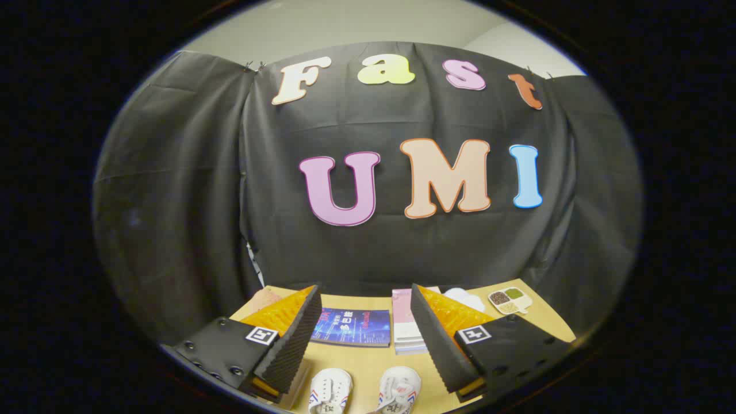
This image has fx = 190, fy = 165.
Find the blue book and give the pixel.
<352, 328>

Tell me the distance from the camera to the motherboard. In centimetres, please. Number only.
not in the image

